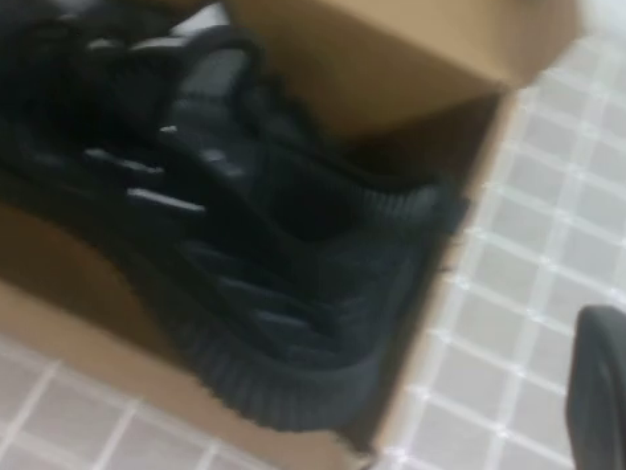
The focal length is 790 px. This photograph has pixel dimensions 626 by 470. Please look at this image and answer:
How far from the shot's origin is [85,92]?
0.990 ft

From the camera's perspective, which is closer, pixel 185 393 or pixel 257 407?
pixel 257 407

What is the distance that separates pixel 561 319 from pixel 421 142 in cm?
14.5

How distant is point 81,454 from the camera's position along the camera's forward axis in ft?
1.386

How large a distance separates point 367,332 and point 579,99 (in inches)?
14.30

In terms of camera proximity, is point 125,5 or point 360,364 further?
point 125,5

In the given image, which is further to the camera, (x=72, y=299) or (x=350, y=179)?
(x=72, y=299)

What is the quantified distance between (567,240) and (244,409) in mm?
306

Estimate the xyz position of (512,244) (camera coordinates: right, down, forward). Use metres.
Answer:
(0.131, 0.006, 0.521)

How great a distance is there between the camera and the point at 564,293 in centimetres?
51.0

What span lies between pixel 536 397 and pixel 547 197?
0.462 feet

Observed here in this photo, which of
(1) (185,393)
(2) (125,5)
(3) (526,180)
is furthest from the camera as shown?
(3) (526,180)

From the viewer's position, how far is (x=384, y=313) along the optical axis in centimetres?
30.4

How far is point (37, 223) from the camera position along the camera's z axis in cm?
46.6

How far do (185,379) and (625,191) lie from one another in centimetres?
36.5

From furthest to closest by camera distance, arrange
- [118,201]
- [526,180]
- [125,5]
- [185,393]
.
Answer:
[526,180] → [125,5] → [185,393] → [118,201]

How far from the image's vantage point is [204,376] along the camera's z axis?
0.302 metres

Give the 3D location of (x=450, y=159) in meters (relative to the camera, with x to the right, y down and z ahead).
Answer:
(0.082, -0.045, 0.471)

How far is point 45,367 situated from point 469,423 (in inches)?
9.40

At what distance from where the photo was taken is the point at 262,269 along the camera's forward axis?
0.298 meters

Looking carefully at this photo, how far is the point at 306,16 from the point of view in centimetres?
42.5

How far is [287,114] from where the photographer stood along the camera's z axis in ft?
1.485

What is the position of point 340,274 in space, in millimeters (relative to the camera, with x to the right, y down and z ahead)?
(10, 15, 293)
